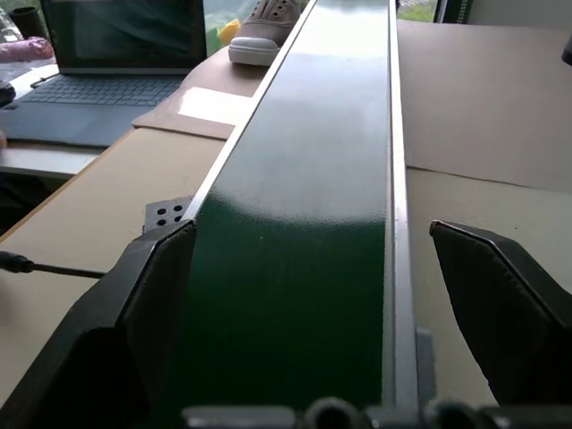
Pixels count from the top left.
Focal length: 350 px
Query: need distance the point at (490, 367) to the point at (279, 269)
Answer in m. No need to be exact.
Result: 0.08 m
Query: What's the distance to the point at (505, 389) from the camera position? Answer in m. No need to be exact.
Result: 0.07 m
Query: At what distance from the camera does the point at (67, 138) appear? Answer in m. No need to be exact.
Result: 0.47 m
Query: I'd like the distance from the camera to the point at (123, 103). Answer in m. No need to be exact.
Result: 0.53 m
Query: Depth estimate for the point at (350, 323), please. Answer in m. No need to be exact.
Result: 0.12 m
